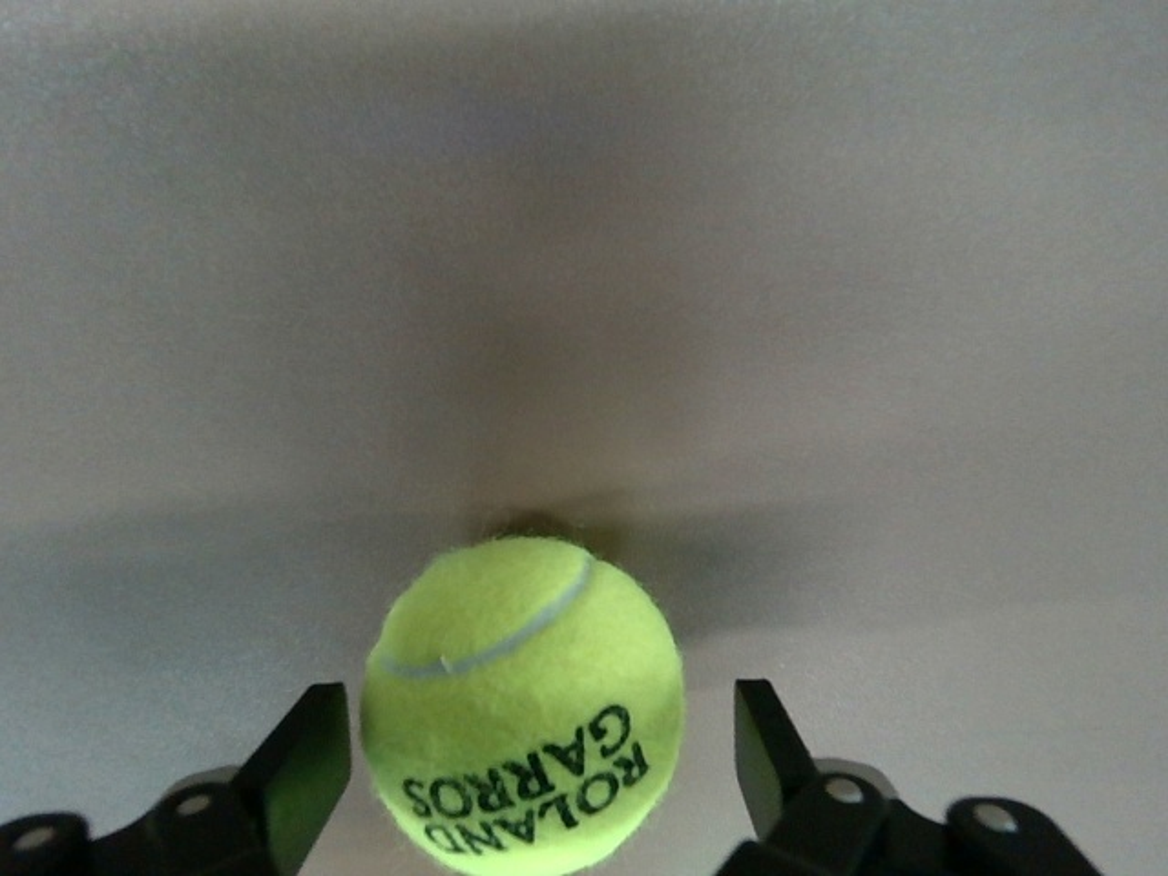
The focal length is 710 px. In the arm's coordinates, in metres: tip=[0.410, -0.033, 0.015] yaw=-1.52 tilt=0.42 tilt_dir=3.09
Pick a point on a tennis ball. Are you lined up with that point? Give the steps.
Tennis ball: at (524, 710)
Where the gripper would land: (548, 636)
Error right in the image: about 0.002 m
Error up in the image: about 0.040 m, after correcting for the viewing angle (in raw pixels, the point is below the landing spot)
Image right, in the arm's axes = (cos(yaw), sin(yaw)) = (cos(-1.52), sin(-1.52)) = (0.051, -0.999)
Image up, in the arm's axes = (-sin(yaw), cos(yaw)) = (0.999, 0.051)
Move = error right * image right + error up * image up = 0.002 * (0.051, -0.999) + 0.040 * (0.999, 0.051) = (0.040, 0.000) m
Goal = tip + move = (0.410, -0.033) + (0.040, 0.000) = (0.450, -0.033) m
Distance to move = sqrt(0.040^2 + 0.000^2) = 0.040 m
Lined up (within 0.02 m)? 0.040 >= 0.02, so no
